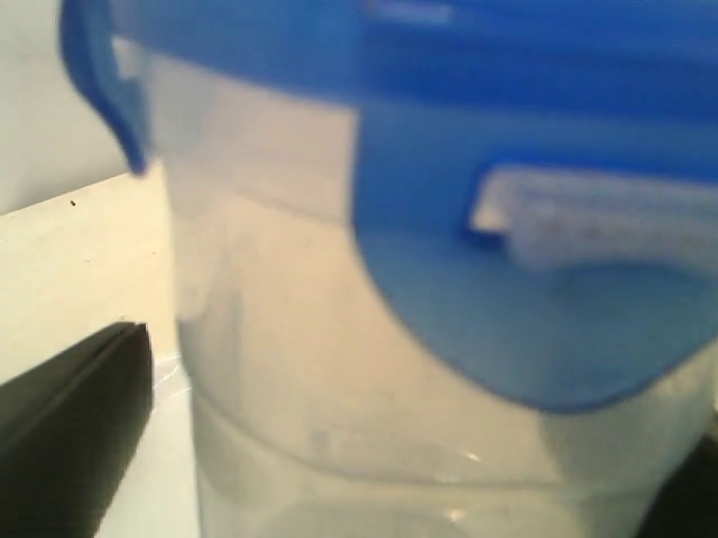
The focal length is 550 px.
Relative to the camera, the surface at (40,17) sits at a depth of 39.5 centimeters.
The photo places the surface at (73,405) at a depth of 8.8 centimeters.
From the viewpoint of this photo, the surface at (21,419) is 7.5 centimeters away.
The z-distance from the camera to the surface at (111,424) is 10.2 centimeters.
From the surface at (21,419) to the surface at (558,479) it is 21.3 centimeters.
The Euclidean distance from the surface at (73,405) to the surface at (111,424) measures 1.5 centimeters.
The distance from the camera to the surface at (108,400) is 10.0 centimeters.
